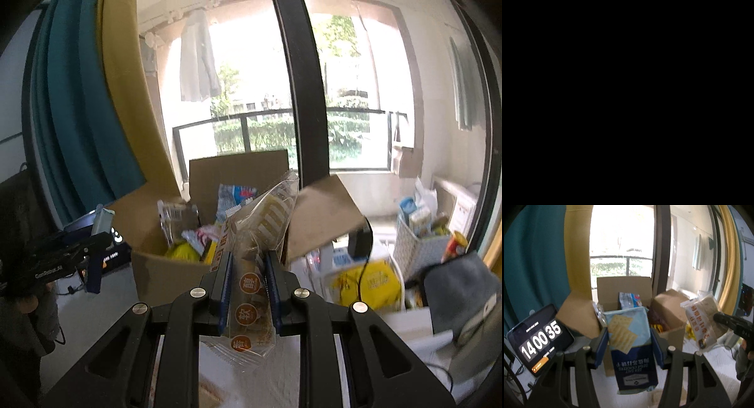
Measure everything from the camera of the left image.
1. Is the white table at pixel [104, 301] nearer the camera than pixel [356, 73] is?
yes
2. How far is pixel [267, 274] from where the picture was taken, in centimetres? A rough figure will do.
10
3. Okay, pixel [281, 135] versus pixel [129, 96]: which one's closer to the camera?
pixel [129, 96]
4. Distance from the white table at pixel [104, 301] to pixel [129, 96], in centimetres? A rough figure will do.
49
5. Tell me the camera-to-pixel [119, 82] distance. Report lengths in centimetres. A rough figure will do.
30
